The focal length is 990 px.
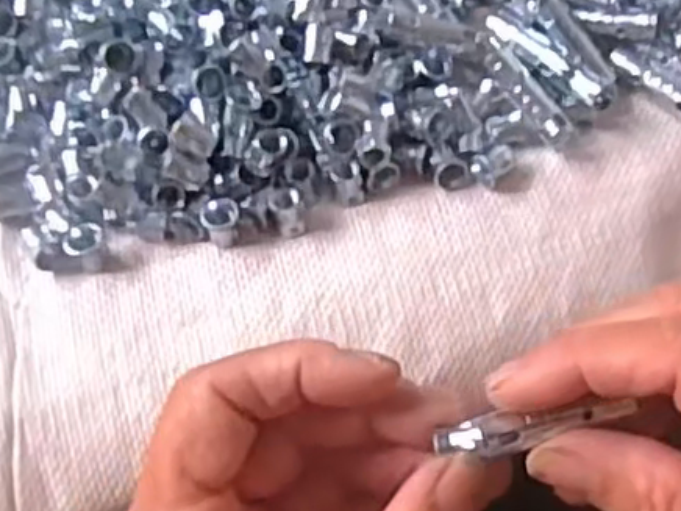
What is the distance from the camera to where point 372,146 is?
306 mm

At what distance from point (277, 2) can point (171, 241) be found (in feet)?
0.29

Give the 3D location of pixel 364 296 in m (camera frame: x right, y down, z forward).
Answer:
(0.008, 0.012, 0.303)

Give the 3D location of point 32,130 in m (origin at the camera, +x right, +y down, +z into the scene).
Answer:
(-0.099, -0.041, 0.329)

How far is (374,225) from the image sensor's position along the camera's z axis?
31.3 centimetres

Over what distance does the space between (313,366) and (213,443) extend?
0.03 meters

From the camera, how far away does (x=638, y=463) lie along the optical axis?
22.5 cm

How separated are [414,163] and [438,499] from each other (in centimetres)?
12.1

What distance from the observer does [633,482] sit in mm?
225

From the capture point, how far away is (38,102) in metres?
0.33

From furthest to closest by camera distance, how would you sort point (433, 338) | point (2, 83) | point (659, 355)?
point (2, 83)
point (433, 338)
point (659, 355)

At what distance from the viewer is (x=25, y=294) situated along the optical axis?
31.0 cm

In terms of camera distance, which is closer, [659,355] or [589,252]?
[659,355]

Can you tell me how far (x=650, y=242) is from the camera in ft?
1.02

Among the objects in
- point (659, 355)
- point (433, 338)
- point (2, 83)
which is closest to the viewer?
point (659, 355)

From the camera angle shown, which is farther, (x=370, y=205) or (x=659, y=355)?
(x=370, y=205)

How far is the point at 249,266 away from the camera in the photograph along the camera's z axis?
309mm

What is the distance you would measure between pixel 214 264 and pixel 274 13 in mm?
87

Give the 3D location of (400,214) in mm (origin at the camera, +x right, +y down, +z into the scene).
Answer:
(19, -13, 314)

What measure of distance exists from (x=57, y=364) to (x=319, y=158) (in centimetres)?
10.1

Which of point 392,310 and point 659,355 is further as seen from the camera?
point 392,310

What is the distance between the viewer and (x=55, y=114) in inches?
12.97

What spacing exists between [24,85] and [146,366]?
0.11m
